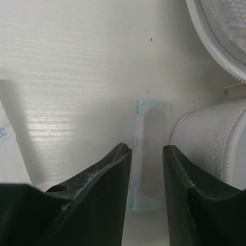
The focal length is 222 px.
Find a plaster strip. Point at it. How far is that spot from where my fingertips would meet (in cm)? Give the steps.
Where the fingertips would meet: at (146, 149), depth ≈ 14.9 cm
Plaster strip: at (152, 120), depth ≈ 18.7 cm
Forward = object depth − fingertip depth = 18.7 − 14.9 = 3.8 cm
Right of the fingertips ≈ 0.5 cm
Down from the fingertips ≈ -1.9 cm
Straight-line distance = √(forward² + right² + down²) = √(3.8² + 0.5² + (-1.9)²) = 4.3 cm
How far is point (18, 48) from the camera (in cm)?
16.2
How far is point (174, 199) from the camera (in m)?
0.097
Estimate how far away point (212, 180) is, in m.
0.085
